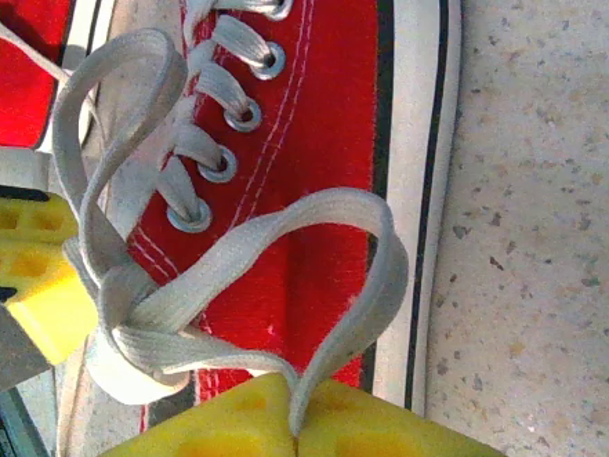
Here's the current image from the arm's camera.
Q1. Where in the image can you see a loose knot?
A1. (130, 308)

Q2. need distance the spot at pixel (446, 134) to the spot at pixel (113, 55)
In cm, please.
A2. 8.0cm

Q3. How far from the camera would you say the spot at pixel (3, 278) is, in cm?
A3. 16.1cm

